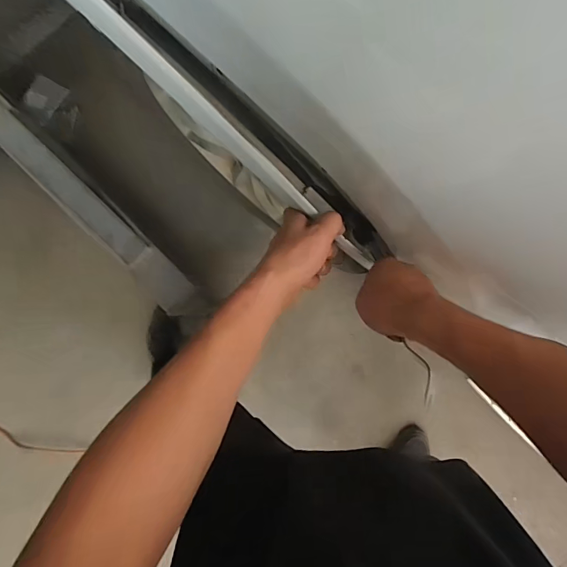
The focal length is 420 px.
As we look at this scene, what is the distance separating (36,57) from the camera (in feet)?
4.104

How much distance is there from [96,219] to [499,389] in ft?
3.298

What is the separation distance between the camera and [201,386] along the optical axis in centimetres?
31.6

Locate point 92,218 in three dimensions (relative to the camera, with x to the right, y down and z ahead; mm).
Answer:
(-454, -155, 1063)

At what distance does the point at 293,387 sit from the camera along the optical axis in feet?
3.758

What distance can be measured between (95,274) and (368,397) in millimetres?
853

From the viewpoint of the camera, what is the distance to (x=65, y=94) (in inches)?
49.76

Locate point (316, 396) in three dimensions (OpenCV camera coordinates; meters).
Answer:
(0.096, 0.310, 1.147)

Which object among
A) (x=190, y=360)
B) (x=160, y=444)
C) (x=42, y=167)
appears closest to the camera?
(x=160, y=444)

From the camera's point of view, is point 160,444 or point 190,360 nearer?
point 160,444

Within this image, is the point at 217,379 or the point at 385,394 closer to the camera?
the point at 217,379

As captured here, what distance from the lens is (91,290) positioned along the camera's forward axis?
1296 mm

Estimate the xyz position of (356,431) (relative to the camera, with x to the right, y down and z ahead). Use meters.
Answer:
(0.203, 0.405, 1.131)

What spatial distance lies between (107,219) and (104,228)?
2.2 cm

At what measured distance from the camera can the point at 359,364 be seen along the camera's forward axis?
118.4 centimetres

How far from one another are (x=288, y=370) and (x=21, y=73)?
1.101 meters

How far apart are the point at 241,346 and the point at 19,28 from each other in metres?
1.421

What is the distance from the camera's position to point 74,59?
1310 millimetres

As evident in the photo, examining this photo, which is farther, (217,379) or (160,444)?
(217,379)

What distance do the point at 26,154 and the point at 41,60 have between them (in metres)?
0.400

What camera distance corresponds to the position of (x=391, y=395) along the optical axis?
118.7 cm

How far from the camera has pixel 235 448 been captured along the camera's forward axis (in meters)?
0.477

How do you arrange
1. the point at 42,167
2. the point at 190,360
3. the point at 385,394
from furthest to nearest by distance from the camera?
the point at 385,394 > the point at 42,167 > the point at 190,360
